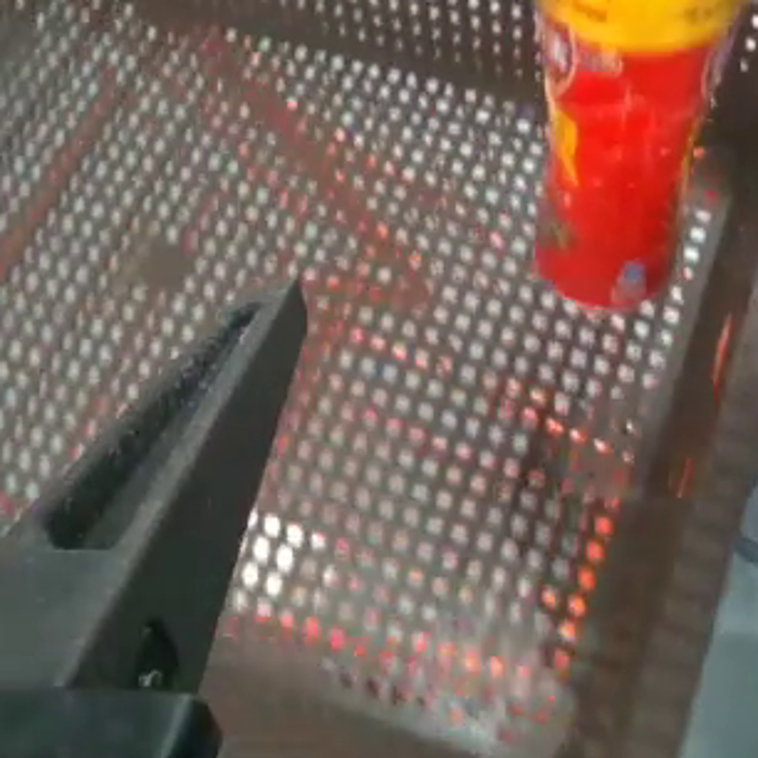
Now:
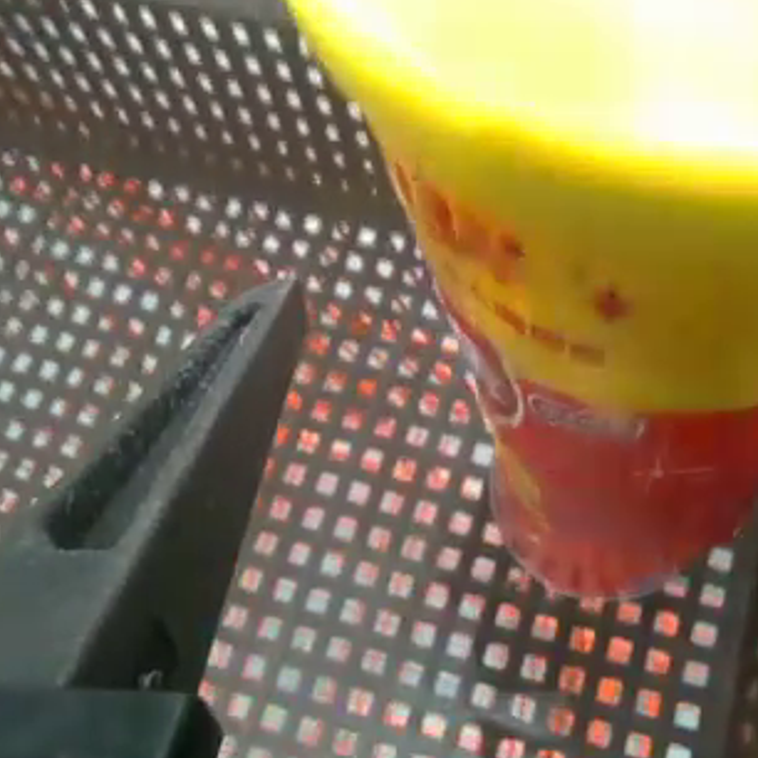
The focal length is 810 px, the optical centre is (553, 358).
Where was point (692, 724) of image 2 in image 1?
[650, 386]
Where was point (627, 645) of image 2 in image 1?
[615, 338]
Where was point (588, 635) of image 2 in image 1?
[590, 333]
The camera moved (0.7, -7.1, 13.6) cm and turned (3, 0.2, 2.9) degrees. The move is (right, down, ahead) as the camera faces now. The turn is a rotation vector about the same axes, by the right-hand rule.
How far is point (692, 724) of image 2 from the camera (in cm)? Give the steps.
Match in image 1: (650, 386)
Lens distortion: small
Without the rotation = (650, 386) rotated by (-3, -0.2, -2.9) degrees = (650, 424)
Shift in y = 424 - 724 = -300 px
Pixels from centre = 424 - 358 = 66 px
Depth = (focal length × move down - pixels from centre × move ahead) / shift = (810 × (-7.1) - 66 × 13.6) / (-300) = (-5751 - 897.6) / (-300) = -6648.6 / (-300) = 22.2 cm
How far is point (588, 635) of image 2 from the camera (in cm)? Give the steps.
Match in image 1: (590, 333)
Lens distortion: small
Without the rotation = (590, 333) rotated by (-3, -0.2, -2.9) degrees = (587, 374)
Shift in y = 374 - 635 = -261 px
Pixels from centre = 374 - 358 = 16 px
Depth = (focal length × move down - pixels from centre × move ahead) / shift = (810 × (-7.1) - 16 × 13.6) / (-261) = (-5751 - 217.6) / (-261) = -5968.6 / (-261) = 22.9 cm
